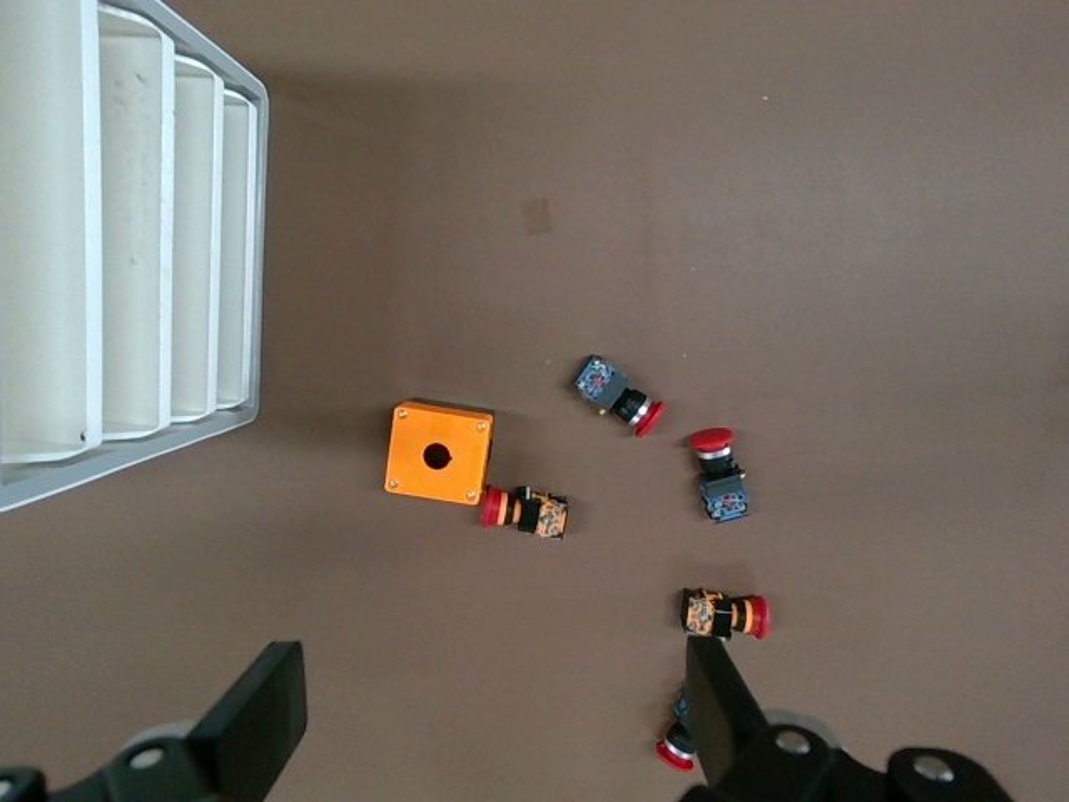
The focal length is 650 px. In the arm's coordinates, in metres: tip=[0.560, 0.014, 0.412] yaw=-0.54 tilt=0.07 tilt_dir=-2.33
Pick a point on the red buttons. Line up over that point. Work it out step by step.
Red buttons: at (725, 478)
Where the gripper would land: (535, 405)
Offset right in the image: about 0.164 m
Offset up in the image: about -0.064 m
Image right, in the arm's axes = (cos(yaw), sin(yaw)) = (cos(-0.54), sin(-0.54)) = (0.858, -0.514)
Image up, in the arm's axes = (-sin(yaw), cos(yaw)) = (0.514, 0.858)
Move = offset right * image right + offset up * image up = 0.164 * (0.858, -0.514) + (-0.064) * (0.514, 0.858) = (0.108, -0.139) m
New position = tip + move = (0.560, 0.014) + (0.108, -0.139) = (0.668, -0.125) m
Length of the move = sqrt(0.108^2 + (-0.139)^2) = 0.176 m
Lined up before the move (within 0.02 m)? 0.176 >= 0.02, so no
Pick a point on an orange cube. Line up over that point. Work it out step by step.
Orange cube: at (438, 451)
Where the gripper would land: (535, 405)
Offset right in the image: about -0.079 m
Offset up in the image: about -0.028 m
Image right, in the arm's axes = (cos(yaw), sin(yaw)) = (cos(-0.54), sin(-0.54)) = (0.858, -0.514)
Image up, in the arm's axes = (-sin(yaw), cos(yaw)) = (0.514, 0.858)
Move = offset right * image right + offset up * image up = -0.079 * (0.858, -0.514) + (-0.028) * (0.514, 0.858) = (-0.082, 0.017) m
New position = tip + move = (0.560, 0.014) + (-0.082, 0.017) = (0.478, 0.031) m
Length of the move = sqrt((-0.082)^2 + 0.017^2) = 0.084 m
Lined up before the move (within 0.02 m)? 0.084 >= 0.02, so no
